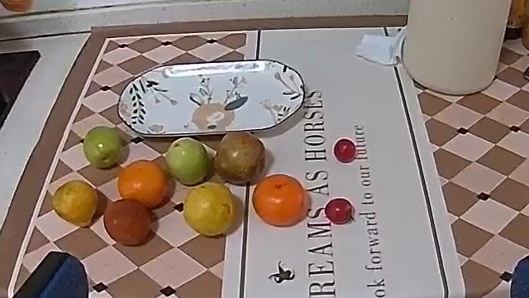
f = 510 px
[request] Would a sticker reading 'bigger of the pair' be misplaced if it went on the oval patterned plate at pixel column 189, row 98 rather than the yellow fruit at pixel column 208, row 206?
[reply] No.
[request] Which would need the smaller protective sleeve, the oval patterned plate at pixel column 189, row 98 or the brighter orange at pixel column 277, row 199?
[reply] The brighter orange.
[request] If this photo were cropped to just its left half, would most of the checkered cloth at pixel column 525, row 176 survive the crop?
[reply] No.
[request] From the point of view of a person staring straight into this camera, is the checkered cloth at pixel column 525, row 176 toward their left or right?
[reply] Left.
